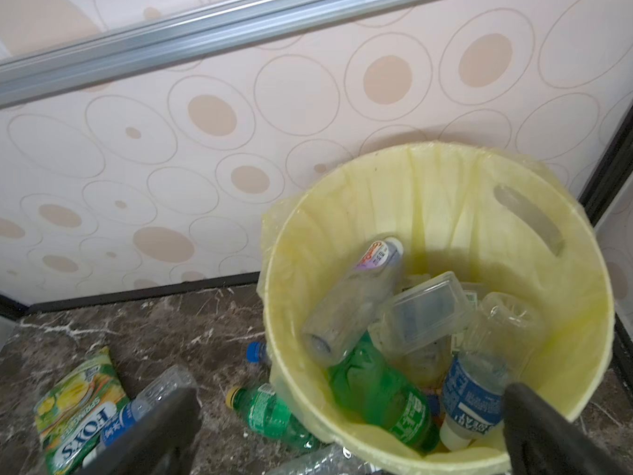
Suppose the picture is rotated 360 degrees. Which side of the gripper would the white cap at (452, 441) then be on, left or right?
Right
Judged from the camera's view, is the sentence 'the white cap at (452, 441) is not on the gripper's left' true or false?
True
